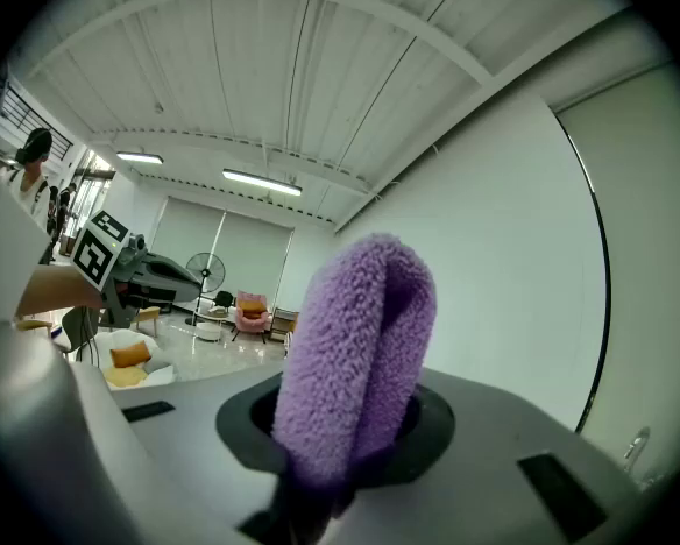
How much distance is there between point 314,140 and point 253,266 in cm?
296.9

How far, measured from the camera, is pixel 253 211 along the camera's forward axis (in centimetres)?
370.3

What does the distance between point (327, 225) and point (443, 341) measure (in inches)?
143.22

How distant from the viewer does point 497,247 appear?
736 millimetres

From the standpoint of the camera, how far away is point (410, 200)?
165.1 cm

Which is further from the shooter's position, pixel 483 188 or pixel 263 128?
pixel 263 128

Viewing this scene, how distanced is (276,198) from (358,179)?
1.983 metres

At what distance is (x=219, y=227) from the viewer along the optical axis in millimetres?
3550

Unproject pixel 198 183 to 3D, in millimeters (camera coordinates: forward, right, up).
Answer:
(3106, -3221, 1983)

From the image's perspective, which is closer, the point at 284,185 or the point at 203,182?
the point at 284,185

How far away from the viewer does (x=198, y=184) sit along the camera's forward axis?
3.156 metres

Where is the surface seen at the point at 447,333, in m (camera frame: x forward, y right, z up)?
(0.929, 0.642, -0.372)

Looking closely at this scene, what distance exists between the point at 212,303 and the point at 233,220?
1.931m

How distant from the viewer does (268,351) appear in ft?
9.237

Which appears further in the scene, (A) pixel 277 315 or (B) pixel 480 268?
(A) pixel 277 315

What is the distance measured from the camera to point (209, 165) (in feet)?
8.048

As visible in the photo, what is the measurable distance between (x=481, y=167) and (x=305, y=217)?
360.5 cm

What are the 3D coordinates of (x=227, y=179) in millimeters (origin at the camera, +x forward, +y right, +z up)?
(2894, -2230, 1806)

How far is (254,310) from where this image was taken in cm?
311.6

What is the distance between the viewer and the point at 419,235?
4.619 ft

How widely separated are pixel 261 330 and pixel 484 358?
129.89 inches

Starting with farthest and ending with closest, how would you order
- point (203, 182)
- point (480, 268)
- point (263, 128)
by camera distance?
1. point (203, 182)
2. point (263, 128)
3. point (480, 268)

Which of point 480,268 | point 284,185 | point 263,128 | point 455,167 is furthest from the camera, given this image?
point 284,185
